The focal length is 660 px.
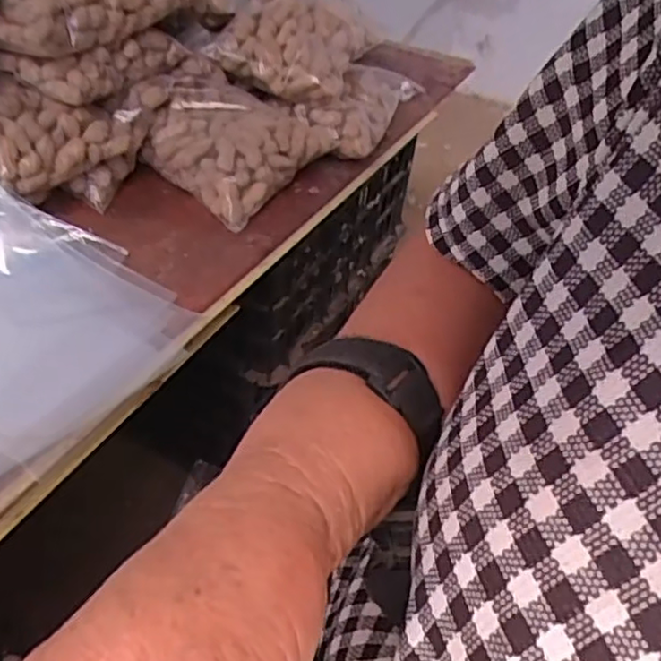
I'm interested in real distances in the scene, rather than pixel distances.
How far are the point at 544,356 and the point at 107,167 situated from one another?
0.540 m

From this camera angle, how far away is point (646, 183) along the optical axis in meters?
0.165

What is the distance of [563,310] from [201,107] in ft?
1.792

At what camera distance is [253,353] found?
32.73 inches

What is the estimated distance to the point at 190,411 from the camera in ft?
3.245

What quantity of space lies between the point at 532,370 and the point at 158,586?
11.1 centimetres

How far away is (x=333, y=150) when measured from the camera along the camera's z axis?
2.251 feet

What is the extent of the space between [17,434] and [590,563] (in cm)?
38.9

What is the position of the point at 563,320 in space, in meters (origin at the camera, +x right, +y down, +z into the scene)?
(0.062, -0.003, 0.177)

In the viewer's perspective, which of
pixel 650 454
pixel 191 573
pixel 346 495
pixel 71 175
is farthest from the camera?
pixel 71 175

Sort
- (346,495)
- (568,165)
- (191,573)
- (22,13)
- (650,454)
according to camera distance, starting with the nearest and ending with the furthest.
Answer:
1. (650,454)
2. (191,573)
3. (346,495)
4. (568,165)
5. (22,13)

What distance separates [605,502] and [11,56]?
61.4 centimetres

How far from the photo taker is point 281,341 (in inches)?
32.65

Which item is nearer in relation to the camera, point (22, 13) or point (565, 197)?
point (565, 197)

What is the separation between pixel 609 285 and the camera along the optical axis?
0.547 ft

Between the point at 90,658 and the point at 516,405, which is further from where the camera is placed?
the point at 516,405

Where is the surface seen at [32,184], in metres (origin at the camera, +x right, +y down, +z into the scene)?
(-0.256, -0.125, 0.569)

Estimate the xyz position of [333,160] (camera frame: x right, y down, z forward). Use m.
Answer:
(0.003, -0.180, 0.701)

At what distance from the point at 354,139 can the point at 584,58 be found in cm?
46.3

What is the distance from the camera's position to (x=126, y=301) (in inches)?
20.85

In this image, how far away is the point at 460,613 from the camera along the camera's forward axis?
0.541ft

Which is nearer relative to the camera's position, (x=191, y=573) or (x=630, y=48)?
(x=191, y=573)

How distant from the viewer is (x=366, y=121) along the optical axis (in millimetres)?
703
